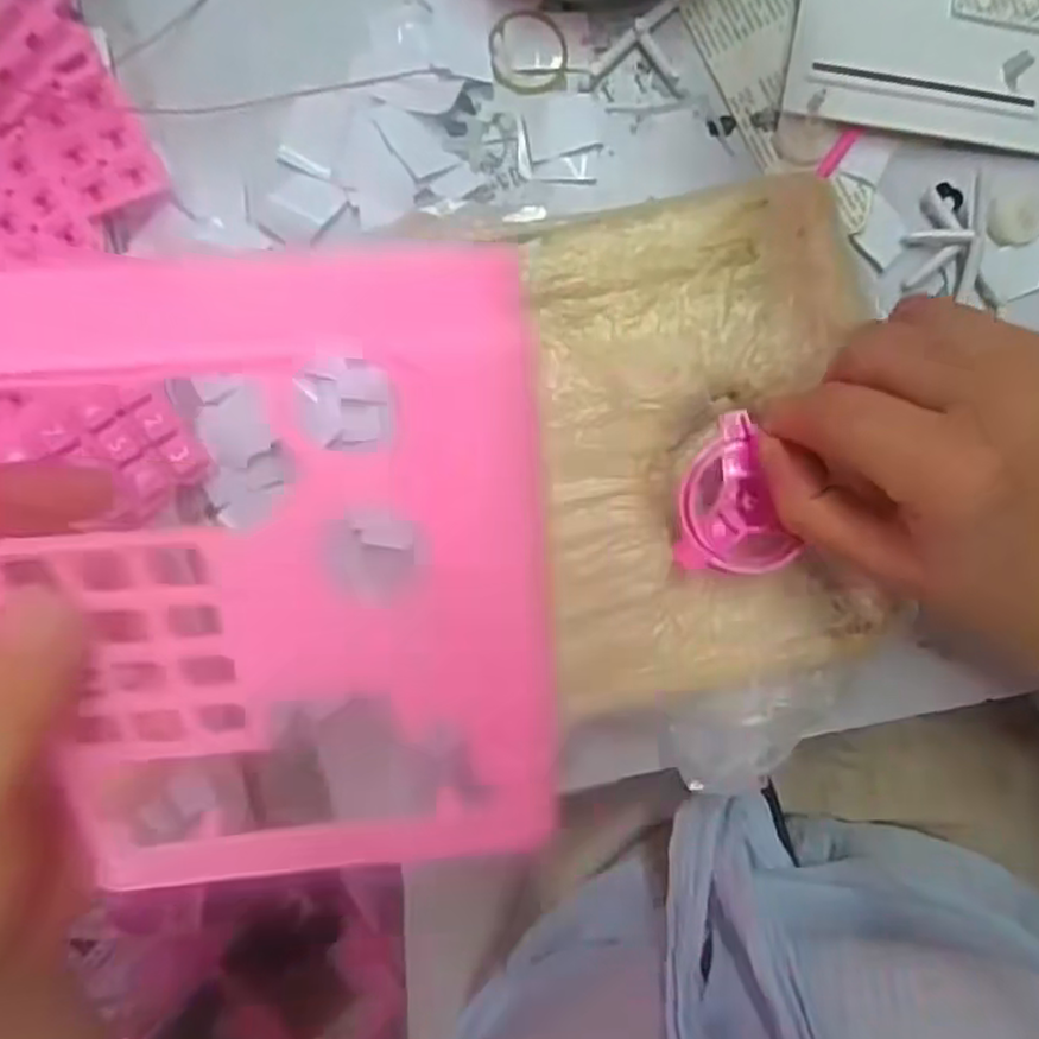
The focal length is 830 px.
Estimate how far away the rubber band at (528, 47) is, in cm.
30.7
